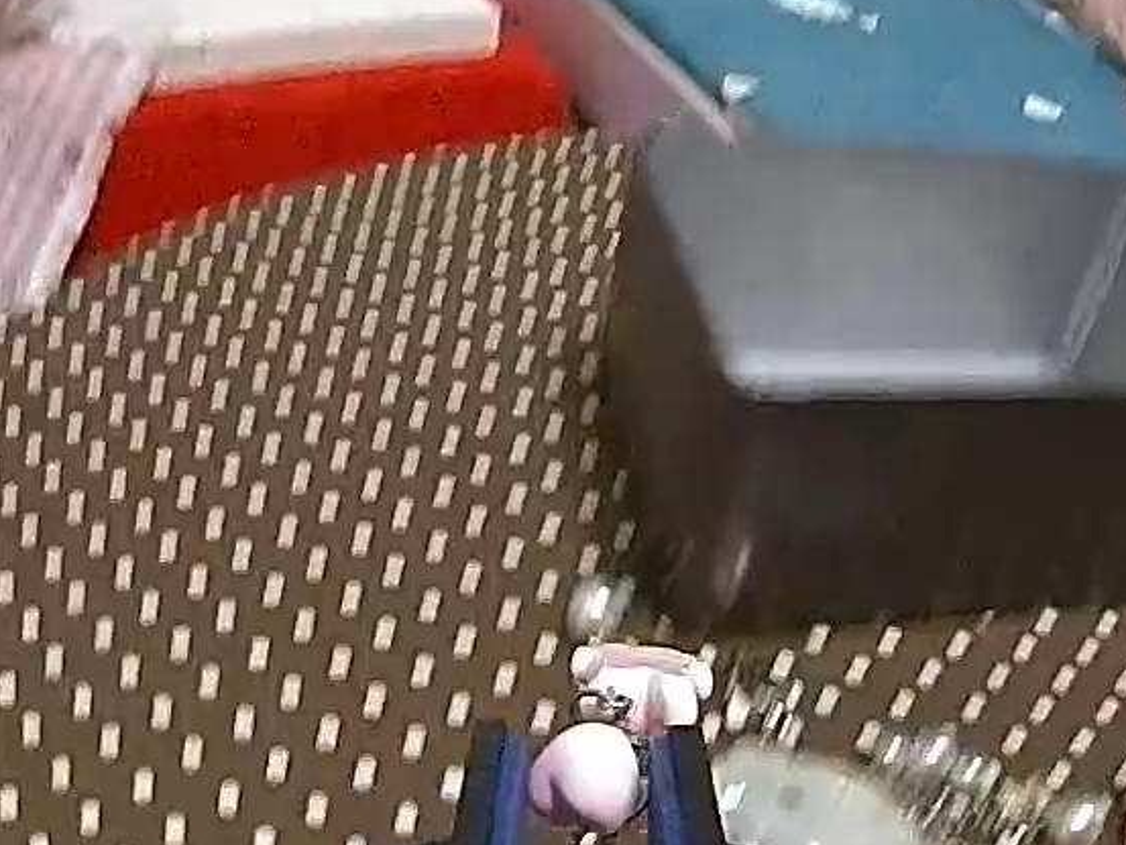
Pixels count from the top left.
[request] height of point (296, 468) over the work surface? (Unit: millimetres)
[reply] approx. 0 millimeters
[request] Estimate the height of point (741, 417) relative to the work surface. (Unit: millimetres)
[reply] approx. 60 millimeters
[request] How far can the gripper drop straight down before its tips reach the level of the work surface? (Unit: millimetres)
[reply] approx. 85 millimeters
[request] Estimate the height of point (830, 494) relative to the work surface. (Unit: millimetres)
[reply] approx. 41 millimeters
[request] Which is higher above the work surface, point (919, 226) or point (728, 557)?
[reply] point (919, 226)
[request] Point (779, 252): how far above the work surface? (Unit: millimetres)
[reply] approx. 37 millimeters
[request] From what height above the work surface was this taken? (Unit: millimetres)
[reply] approx. 196 millimeters
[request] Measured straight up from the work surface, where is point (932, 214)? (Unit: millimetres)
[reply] approx. 51 millimeters
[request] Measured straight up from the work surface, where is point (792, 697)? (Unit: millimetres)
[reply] approx. 0 millimeters
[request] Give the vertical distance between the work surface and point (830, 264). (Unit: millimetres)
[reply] approx. 34 millimeters
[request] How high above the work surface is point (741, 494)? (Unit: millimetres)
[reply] approx. 42 millimeters
